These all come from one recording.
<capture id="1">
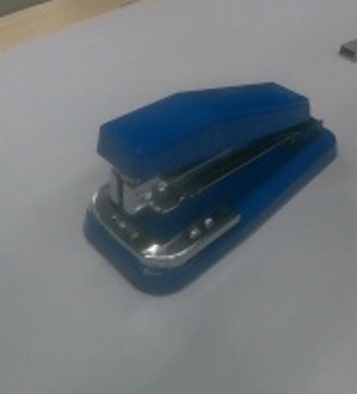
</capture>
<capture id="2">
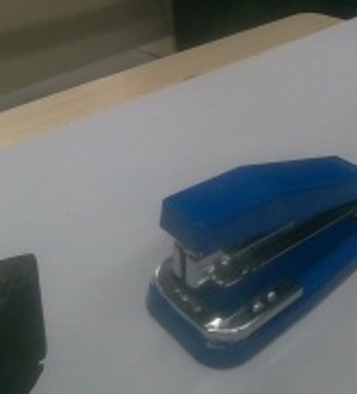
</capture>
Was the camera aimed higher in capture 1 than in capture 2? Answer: No.
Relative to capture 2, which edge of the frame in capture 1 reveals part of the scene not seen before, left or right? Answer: Right.
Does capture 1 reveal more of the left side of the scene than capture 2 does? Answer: No.
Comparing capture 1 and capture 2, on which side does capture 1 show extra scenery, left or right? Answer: Right.
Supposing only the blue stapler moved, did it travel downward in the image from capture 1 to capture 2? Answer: Yes.
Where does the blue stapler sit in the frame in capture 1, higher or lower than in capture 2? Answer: Higher.
